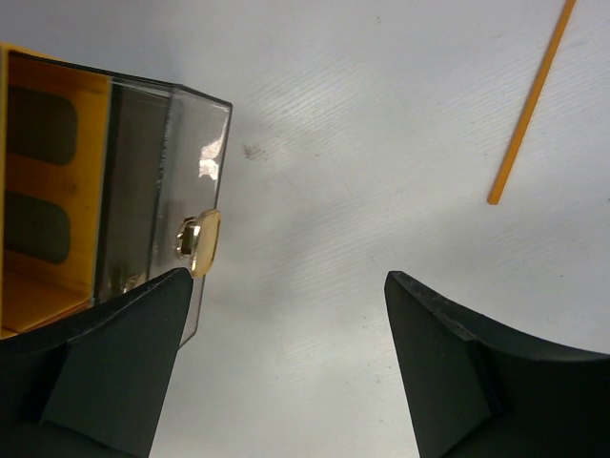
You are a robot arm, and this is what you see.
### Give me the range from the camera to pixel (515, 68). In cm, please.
About 26.1 cm.

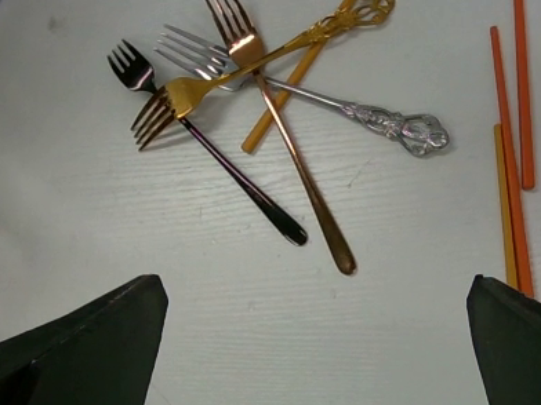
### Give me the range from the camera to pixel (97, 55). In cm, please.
About 41.9 cm.

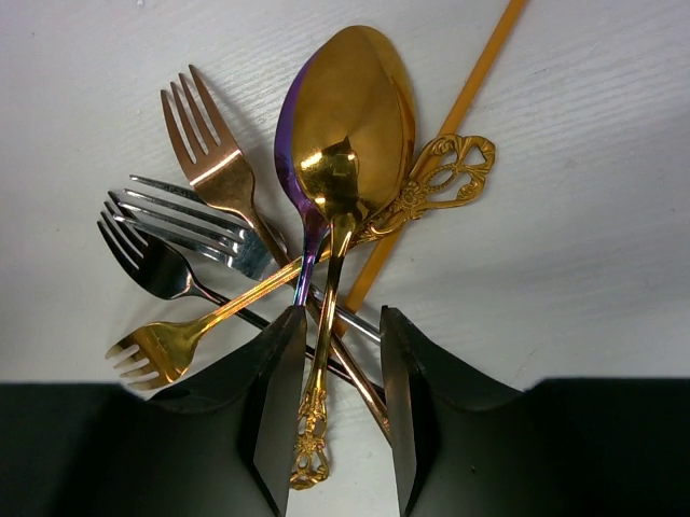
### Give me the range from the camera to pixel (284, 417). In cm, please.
About 9.8 cm.

